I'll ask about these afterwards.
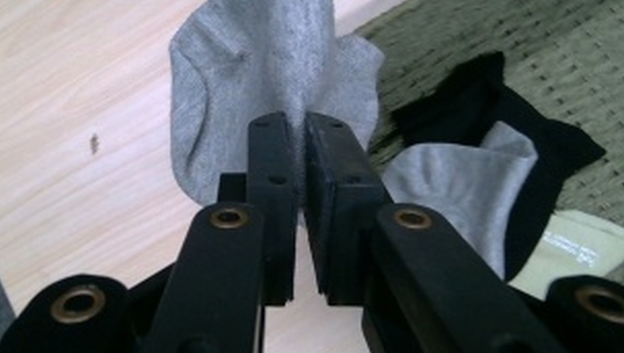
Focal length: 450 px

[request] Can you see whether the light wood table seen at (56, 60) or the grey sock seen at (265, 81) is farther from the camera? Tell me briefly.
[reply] That's the light wood table.
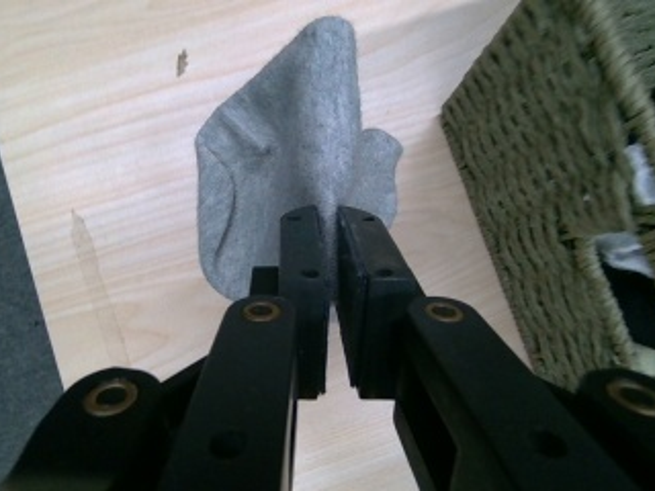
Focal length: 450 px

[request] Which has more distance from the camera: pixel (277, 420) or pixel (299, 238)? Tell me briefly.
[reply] Pixel (299, 238) sits farther back.
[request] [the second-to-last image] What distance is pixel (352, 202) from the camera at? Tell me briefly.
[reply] About 87 millimetres.
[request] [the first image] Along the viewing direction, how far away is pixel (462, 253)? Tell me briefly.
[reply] Pixel (462, 253) sits about 72 millimetres away.
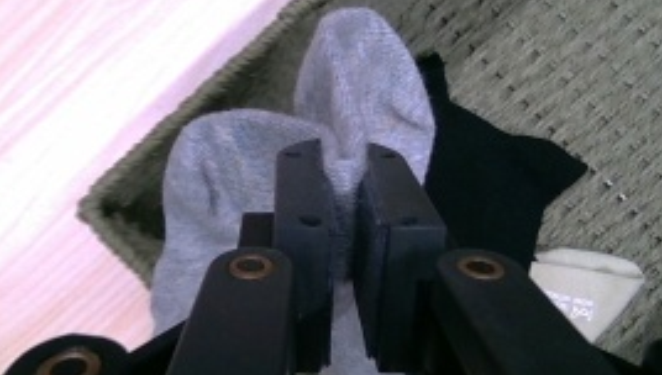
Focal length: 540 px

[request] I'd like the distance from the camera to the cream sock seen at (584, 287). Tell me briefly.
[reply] Around 279 millimetres.
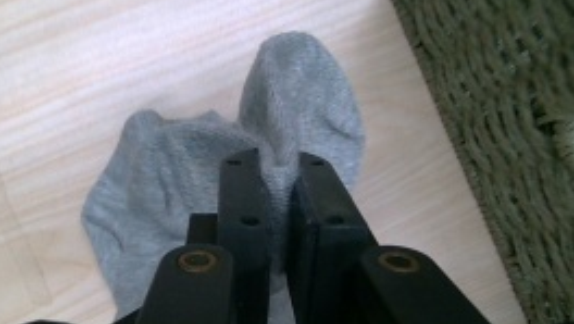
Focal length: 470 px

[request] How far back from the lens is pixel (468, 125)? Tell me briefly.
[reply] Maybe 214 millimetres.
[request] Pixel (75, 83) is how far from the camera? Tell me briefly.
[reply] I'd say 221 millimetres.
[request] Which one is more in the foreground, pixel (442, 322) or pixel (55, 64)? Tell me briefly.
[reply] Going with pixel (442, 322).
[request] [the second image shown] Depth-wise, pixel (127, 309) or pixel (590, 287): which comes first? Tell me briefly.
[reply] I'd say pixel (590, 287).
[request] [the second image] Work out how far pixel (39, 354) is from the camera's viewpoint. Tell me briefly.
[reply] Pixel (39, 354) sits about 827 millimetres away.
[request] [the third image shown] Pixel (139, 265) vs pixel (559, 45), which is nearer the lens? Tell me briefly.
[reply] Pixel (139, 265) is in front.
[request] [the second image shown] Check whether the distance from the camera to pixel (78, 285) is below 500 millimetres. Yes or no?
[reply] yes
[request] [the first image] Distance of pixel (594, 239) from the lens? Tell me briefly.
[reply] Pixel (594, 239) sits about 318 millimetres away.
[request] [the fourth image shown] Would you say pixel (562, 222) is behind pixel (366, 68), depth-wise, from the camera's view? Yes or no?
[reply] no
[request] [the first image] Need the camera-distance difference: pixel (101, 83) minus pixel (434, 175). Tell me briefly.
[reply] 54 millimetres more distance.
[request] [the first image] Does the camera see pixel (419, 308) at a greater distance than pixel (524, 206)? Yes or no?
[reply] no
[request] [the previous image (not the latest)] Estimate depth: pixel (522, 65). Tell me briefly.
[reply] About 302 millimetres.
